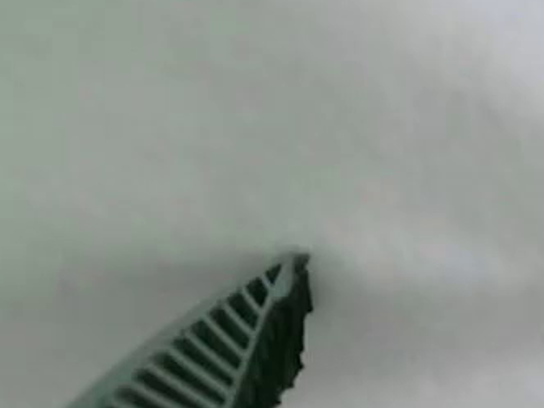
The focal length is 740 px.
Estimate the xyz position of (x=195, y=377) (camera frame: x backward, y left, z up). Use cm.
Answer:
(-9.8, 0.9, -2.2)

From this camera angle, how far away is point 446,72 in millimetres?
104

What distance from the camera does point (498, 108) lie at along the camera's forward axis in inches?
4.17

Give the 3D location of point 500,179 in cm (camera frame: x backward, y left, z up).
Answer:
(-11.1, -3.5, 0.4)

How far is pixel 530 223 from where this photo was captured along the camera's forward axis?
0.114 meters

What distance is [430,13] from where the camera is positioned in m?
0.101

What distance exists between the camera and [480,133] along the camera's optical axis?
0.108 meters

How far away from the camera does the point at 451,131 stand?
0.108 m

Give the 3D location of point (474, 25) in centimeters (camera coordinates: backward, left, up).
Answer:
(-10.1, -2.8, 2.5)

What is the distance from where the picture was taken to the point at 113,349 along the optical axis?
13.2cm

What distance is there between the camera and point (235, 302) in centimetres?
11.1

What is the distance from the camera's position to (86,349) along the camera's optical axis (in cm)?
13.3
